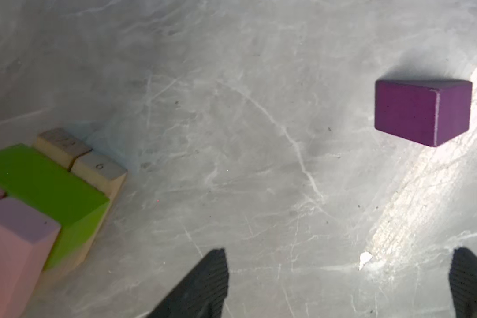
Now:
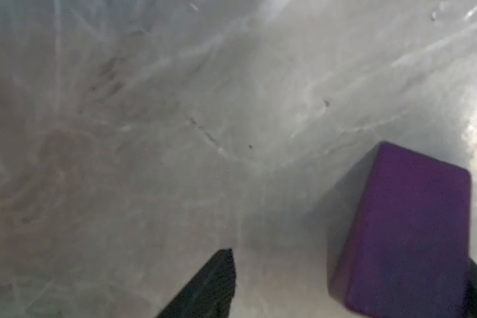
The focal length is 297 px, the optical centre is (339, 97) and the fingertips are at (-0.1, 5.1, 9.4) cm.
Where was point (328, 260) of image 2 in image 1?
[359, 70]
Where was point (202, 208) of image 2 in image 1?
[289, 30]
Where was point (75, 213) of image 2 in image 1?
[207, 29]
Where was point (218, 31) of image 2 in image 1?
out of view
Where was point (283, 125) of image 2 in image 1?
out of view
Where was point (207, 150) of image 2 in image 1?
out of view
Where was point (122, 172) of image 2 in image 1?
[245, 3]
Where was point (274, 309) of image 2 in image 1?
[322, 102]
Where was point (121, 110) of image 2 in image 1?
out of view
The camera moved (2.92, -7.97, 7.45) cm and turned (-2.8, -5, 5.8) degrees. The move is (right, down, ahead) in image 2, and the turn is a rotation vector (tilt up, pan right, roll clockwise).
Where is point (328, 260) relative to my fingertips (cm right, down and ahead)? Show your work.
Match in image 1: (359, 70)
Lens distortion: small
Without the rotation = (359, 70) rotated by (2.8, 5, -5.8) degrees = (382, 52)
Parallax in y = 52 - 260 = -208 px
Pixels from centre = 52 - 97 = -45 px
Depth = (focal length * move down - pixels from centre * move ahead) / parallax = (297 * (-7.97) - (-45) * 7.45) / (-208) = (-2367.09 - (-335.25)) / (-208) = -2031.84 / (-208) = 9.8 cm
Right of the camera ~ -0.4 cm
Down from the camera ~ 5.1 cm
From the fingertips = (right, down, depth) - fingertips = (-0.4, 5.1, 9.8) - (-0.1, 5.1, 9.4) = (-0.3, 0.0, 0.4) cm
Would the fingertips close on that exact spot? yes
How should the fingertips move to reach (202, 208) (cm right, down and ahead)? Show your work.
Match in image 1: (289, 30)
Lens distortion: small
Without the rotation = (289, 30) rotated by (2.8, 5, -5.8) degrees = (308, 20)
Parallax in y = 20 - 208 = -188 px
Pixels from centre = 20 - 97 = -77 px
Depth = (focal length * move down - pixels from centre * move ahead) / parallax = (297 * (-7.97) - (-77) * 7.45) / (-188) = (-2367.09 - (-573.65)) / (-188) = -1793.44 / (-188) = 9.5 cm
Right of the camera ~ -4.4 cm
Down from the camera ~ 3.3 cm
From the fingertips = (right, down, depth) - fingertips = (-4.4, 3.3, 9.5) - (-0.1, 5.1, 9.4) = (-4.3, -1.8, 0.1) cm
Would the fingertips close on that exact spot? maybe
